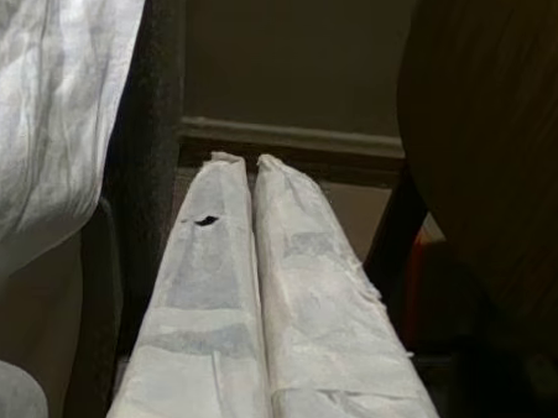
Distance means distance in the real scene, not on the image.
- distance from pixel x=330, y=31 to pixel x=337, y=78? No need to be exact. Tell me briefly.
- Approximately 0.08 m.
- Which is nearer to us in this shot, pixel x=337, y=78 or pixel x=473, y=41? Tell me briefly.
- Pixel x=473, y=41 is the nearer one.
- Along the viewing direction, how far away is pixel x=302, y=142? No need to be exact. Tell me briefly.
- Roughly 1.00 m from the viewpoint.
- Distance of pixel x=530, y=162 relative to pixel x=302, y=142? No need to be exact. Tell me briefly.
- It's about 0.67 m.
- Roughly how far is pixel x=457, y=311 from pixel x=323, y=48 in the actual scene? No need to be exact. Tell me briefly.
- Around 0.31 m, point to point.
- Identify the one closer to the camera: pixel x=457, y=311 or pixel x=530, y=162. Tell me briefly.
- Closer: pixel x=530, y=162
